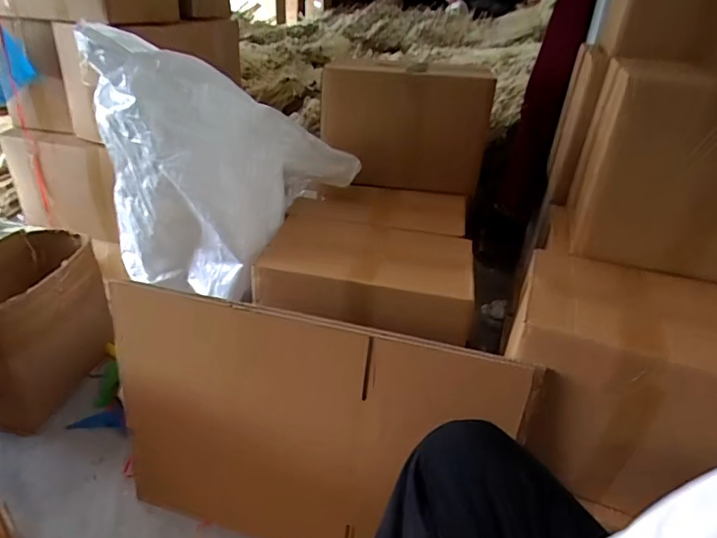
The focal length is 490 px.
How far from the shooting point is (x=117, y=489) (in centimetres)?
89.7

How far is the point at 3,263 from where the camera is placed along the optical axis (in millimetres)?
1027

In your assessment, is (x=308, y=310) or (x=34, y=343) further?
(x=34, y=343)

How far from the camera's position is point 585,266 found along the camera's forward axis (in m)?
0.747

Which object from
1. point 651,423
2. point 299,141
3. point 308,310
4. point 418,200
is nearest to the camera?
point 651,423

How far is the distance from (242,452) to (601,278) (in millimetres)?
626

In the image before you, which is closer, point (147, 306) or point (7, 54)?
point (147, 306)

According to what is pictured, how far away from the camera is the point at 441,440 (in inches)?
21.94

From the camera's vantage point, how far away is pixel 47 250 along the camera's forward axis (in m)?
1.100

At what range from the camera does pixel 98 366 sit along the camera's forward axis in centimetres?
114.4

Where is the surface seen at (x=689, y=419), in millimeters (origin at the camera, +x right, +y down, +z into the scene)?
(377, 172, 591)

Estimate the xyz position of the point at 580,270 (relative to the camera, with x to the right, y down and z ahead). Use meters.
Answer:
(0.321, 0.001, 0.737)

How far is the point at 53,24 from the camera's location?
99.3cm

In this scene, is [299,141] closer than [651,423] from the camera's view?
No

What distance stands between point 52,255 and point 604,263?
3.739 ft

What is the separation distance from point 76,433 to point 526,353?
0.930 meters

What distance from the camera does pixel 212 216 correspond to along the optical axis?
753 mm

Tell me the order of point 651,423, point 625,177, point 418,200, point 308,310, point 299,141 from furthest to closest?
1. point 418,200
2. point 299,141
3. point 308,310
4. point 625,177
5. point 651,423

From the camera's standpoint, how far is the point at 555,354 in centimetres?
61.2

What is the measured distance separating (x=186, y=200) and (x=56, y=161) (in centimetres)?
58.3

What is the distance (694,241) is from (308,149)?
0.619 meters

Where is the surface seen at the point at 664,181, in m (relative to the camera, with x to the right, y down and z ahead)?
(0.403, -0.115, 0.681)

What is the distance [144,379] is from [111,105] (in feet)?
1.393
